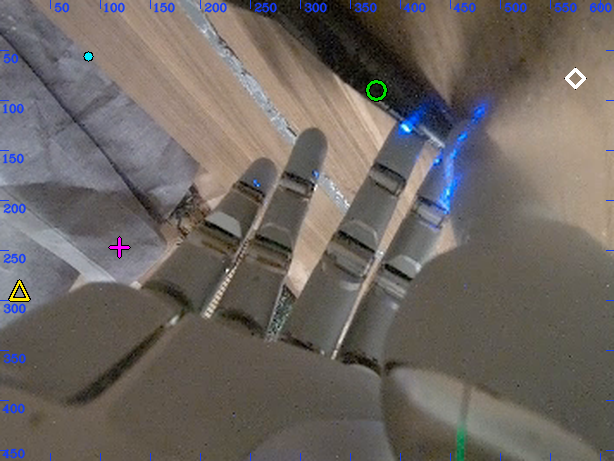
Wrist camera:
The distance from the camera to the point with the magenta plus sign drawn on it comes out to 0.44m.
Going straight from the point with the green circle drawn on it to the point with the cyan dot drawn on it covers 0.36m.
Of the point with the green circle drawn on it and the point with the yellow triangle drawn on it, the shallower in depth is the point with the green circle drawn on it.
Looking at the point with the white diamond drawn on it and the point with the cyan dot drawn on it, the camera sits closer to the point with the white diamond drawn on it.
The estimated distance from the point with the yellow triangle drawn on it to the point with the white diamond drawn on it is 0.47m.
